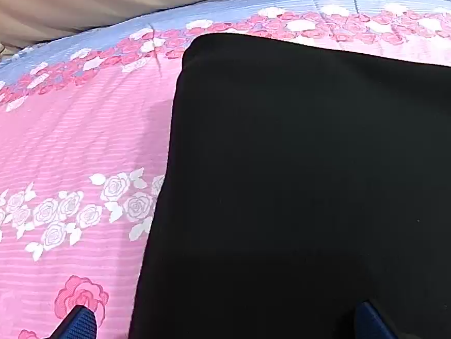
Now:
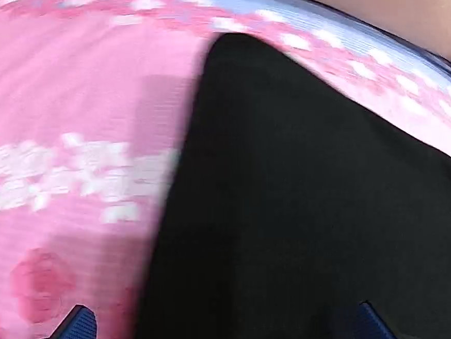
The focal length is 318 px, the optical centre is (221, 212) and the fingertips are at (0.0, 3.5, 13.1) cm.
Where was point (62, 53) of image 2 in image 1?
[84, 111]
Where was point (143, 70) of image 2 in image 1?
[152, 103]
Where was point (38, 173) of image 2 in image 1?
[72, 214]
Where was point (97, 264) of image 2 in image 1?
[125, 278]
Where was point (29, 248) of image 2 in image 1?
[68, 277]
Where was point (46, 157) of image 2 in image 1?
[78, 200]
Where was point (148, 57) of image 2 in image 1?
[156, 90]
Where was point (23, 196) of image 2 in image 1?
[62, 235]
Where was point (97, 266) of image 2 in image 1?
[126, 280]
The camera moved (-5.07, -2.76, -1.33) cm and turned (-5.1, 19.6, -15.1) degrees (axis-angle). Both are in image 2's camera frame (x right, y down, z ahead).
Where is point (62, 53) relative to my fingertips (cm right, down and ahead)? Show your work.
In image 1: (84, 111)
Lens distortion: too large to triangulate
Estimated depth ≈ 24.1 cm
Right of the camera ≈ -14.7 cm
Down from the camera ≈ -14.7 cm
Offset = (right, down, depth) − fingertips = (-14.7, -14.7, 24.1) − (0.0, 3.5, 13.1) = (-14.7, -18.2, 11.0) cm
Between the fingers? no
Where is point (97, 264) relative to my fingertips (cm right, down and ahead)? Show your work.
In image 1: (125, 278)
Lens distortion: small
With the camera's turn undone = (125, 278) rotated by (5.1, -19.6, 15.1) degrees = (-24, 211)
Parallax in x = -24 − 97 = -121 px
Pixels from centre = -24 − 221 = -245 px
Depth = (focal length × move right − pixels from centre × move ahead) / parallax = (318 × (-5.07) − (-245) × (-1.33)) / (-121) = (-1612.26 − 325.85) / (-121) = -1938.11 / (-121) = 16.0 cm
Right of the camera ≈ -6.7 cm
Down from the camera ≈ 2.8 cm
Offset = (right, down, depth) − fingertips = (-6.7, 2.8, 16.0) − (0.0, 3.5, 13.1) = (-6.7, -0.7, 2.9) cm
Between the fingers? no
